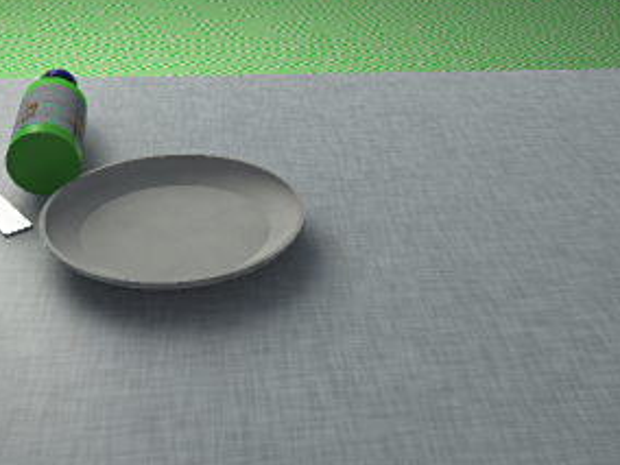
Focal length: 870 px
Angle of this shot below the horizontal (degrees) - 31 deg
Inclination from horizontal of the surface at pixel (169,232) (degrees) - 0 deg
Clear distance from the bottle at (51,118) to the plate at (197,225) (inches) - 0.3in
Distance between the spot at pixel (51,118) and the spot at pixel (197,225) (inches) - 5.3in
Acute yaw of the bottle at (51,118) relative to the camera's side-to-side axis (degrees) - 80 deg
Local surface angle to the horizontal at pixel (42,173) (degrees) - 90 deg
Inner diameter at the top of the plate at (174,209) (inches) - 6.4in
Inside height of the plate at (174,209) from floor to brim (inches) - 0.6in
